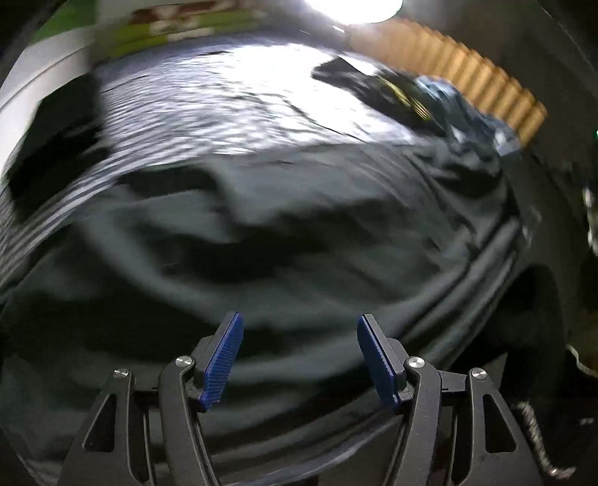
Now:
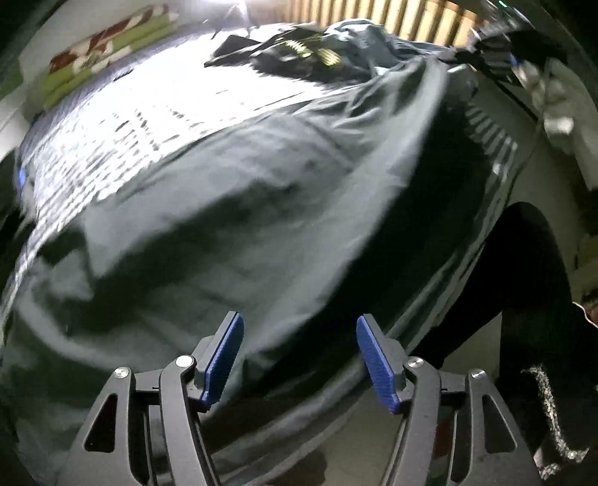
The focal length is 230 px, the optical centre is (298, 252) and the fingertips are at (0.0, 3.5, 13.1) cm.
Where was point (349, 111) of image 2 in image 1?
[440, 165]
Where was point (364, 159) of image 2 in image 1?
[450, 209]
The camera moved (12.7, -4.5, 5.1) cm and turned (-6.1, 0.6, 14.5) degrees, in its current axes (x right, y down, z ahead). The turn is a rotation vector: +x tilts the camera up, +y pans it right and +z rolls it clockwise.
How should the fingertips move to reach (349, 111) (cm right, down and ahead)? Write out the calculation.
Same point in image 1: (440, 165)
Lens distortion: too large to triangulate
Depth by eye ≈ 23.9 cm
Right of the camera ≈ 6.2 cm
Down from the camera ≈ -17.2 cm
Offset = (right, down, depth) - fingertips = (6.2, -17.2, 23.9) - (0.0, 3.5, 13.1) = (6.2, -20.7, 10.8) cm
Between the fingers? no
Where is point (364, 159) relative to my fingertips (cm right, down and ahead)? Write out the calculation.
Same point in image 1: (450, 209)
Lens distortion: too large to triangulate
Depth by eye ≈ 20.7 cm
Right of the camera ≈ 6.5 cm
Down from the camera ≈ -9.1 cm
Offset = (right, down, depth) - fingertips = (6.5, -9.1, 20.7) - (0.0, 3.5, 13.1) = (6.5, -12.6, 7.6) cm
Between the fingers? no
